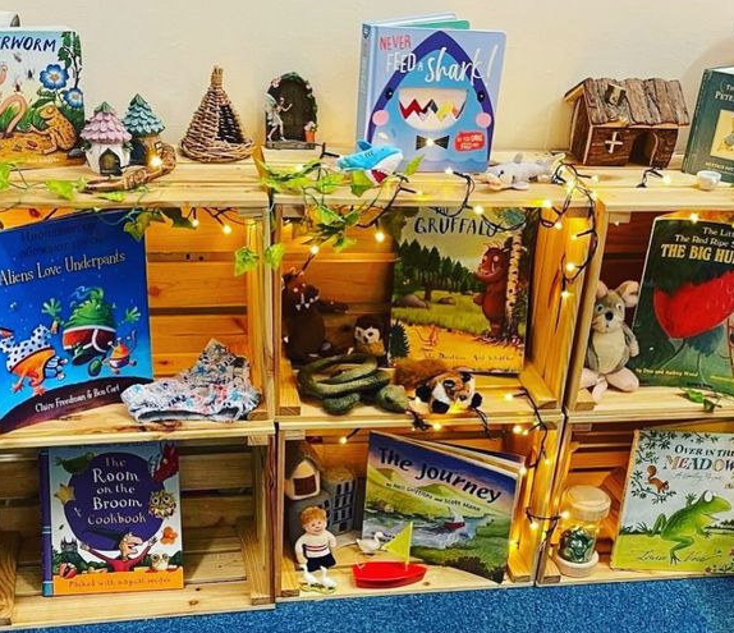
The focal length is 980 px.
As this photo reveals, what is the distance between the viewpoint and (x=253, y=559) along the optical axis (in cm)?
217

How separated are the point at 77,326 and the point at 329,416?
20.1 inches

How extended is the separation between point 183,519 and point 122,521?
0.83ft

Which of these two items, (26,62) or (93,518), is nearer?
(26,62)

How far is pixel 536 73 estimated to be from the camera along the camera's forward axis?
6.67 feet

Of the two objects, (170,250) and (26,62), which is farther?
(170,250)

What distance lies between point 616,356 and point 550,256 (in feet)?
0.83

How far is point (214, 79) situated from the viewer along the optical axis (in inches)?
72.2

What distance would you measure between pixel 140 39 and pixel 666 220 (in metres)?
1.09

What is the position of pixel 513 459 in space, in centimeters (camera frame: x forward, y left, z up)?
(208, -31, -31)

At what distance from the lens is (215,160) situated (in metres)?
1.87

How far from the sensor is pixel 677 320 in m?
2.03

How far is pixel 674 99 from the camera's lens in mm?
1973

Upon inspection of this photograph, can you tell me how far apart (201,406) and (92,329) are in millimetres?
253

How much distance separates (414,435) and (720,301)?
0.70 meters

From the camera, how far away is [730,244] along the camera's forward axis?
1.96 m

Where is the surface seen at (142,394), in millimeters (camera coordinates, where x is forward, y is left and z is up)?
(1916, 436, -152)

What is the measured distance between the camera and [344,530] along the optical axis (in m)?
2.25

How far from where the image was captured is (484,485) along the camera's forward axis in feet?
6.88

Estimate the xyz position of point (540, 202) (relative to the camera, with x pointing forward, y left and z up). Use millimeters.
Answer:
(1804, -321, 211)
